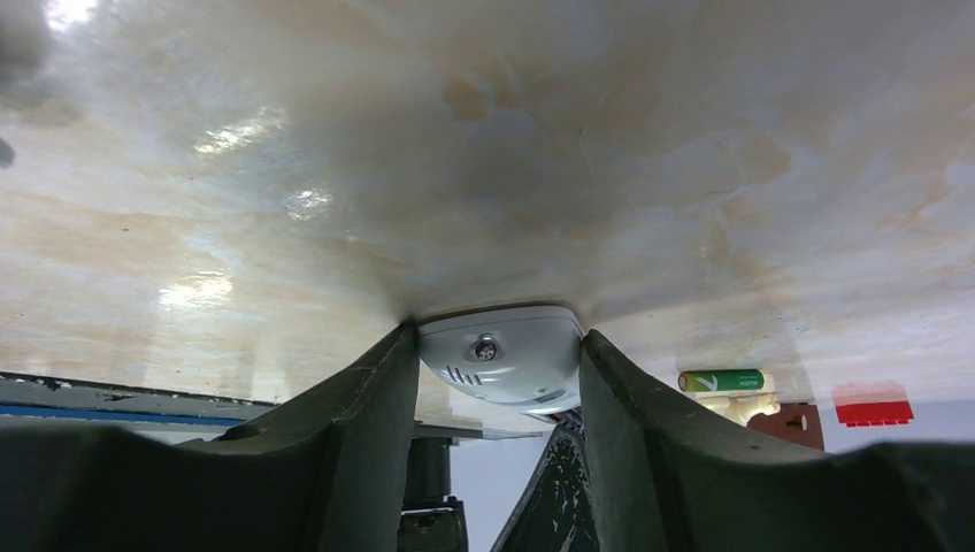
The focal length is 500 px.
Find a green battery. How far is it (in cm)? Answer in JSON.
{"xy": [712, 380], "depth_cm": 25.5}
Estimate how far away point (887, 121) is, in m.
0.063
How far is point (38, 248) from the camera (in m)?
0.087
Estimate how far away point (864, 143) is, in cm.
6.8
